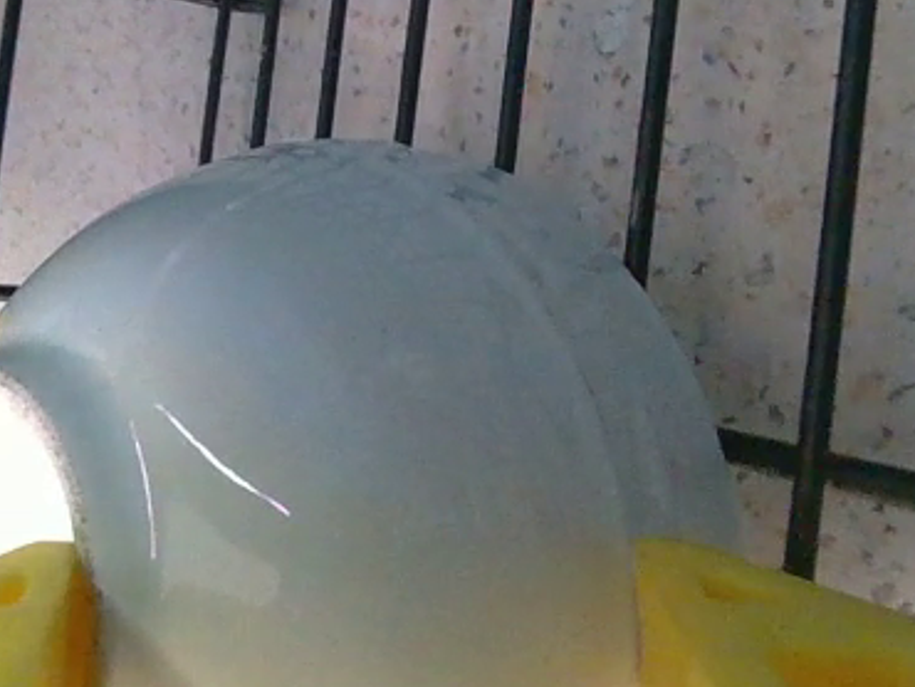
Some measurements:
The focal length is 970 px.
> Lining up with the glossy cream bowl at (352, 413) — what's the left/right and up/down move for the gripper? Reply in plain English.
Move 0.1 cm to the left and 2.0 cm up to align with the glossy cream bowl.
